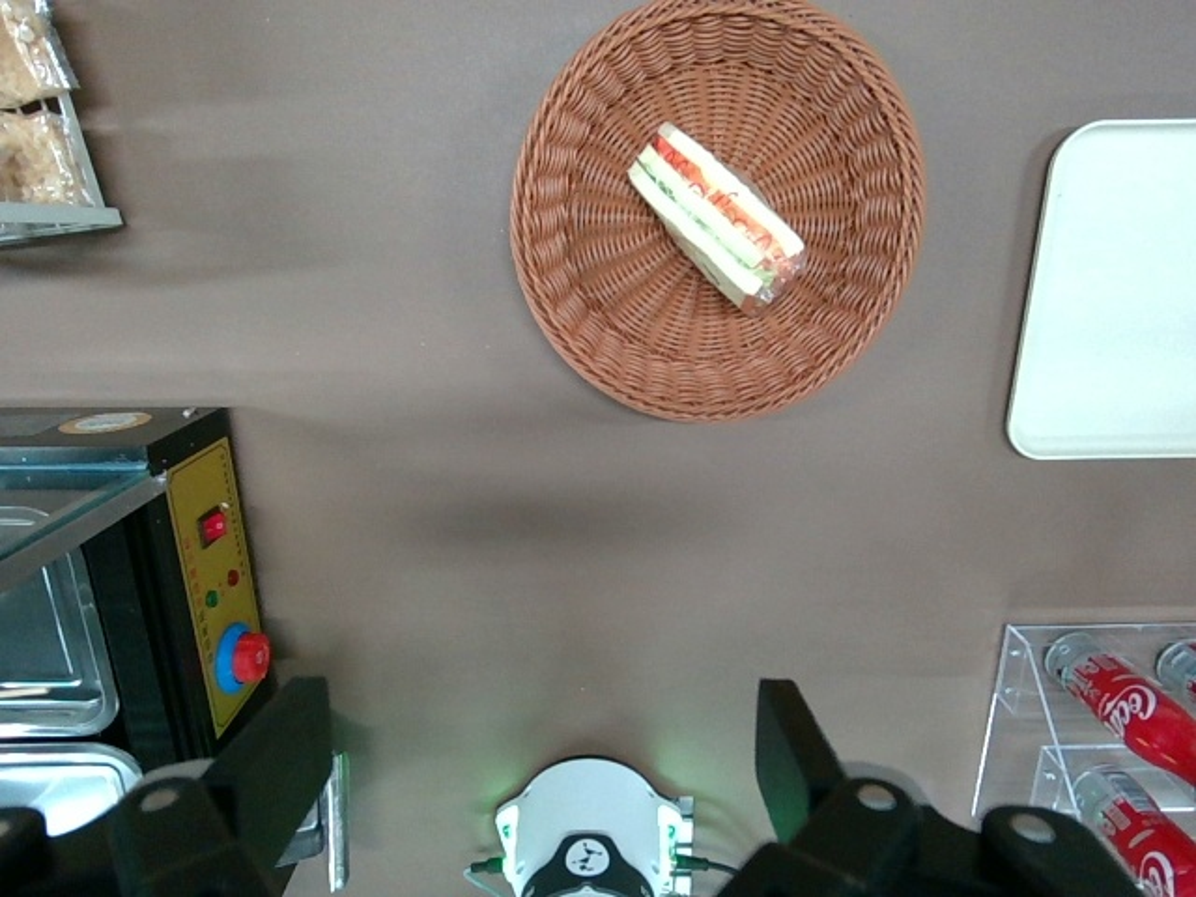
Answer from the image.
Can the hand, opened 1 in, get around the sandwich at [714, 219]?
no
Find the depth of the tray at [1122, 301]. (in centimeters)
58.4 cm
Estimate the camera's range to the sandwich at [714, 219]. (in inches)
18.7 in
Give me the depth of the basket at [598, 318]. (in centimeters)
57.4 cm
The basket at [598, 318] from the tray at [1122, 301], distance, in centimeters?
42.5 cm
